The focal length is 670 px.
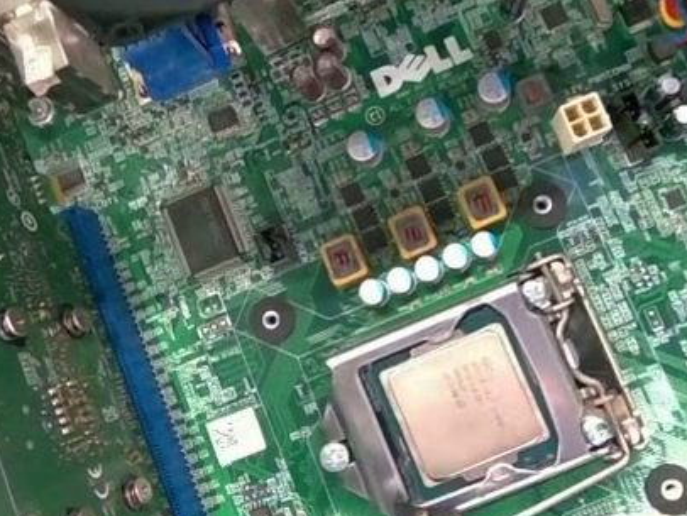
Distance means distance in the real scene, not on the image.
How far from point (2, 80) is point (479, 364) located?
0.456 feet

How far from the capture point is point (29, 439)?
12.6 cm

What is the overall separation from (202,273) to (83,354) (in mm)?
37

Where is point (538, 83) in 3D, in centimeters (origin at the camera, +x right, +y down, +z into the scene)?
(4.9, -4.3, 16.4)

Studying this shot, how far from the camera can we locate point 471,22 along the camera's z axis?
0.175 meters

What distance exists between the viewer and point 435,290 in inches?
6.62

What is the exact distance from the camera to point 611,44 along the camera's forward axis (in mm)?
169

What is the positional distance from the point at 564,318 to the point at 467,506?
5.1 cm

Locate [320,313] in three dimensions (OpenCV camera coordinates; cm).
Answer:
(-0.6, 1.4, 17.4)

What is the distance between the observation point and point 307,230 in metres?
0.176

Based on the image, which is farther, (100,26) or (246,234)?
(246,234)

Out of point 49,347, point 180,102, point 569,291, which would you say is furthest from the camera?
point 180,102

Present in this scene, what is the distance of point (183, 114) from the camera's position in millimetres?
184

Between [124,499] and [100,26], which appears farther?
[124,499]

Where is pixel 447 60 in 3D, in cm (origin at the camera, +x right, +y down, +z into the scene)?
(2.7, -5.2, 17.5)

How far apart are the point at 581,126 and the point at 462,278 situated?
0.047 m

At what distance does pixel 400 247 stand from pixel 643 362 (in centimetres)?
6.6

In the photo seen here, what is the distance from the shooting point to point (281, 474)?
17.1cm

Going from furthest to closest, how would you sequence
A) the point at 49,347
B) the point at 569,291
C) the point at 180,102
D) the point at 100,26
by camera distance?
the point at 180,102
the point at 569,291
the point at 49,347
the point at 100,26

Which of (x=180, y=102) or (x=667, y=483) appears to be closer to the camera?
(x=667, y=483)

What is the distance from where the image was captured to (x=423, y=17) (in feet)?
0.579

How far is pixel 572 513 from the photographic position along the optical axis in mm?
161
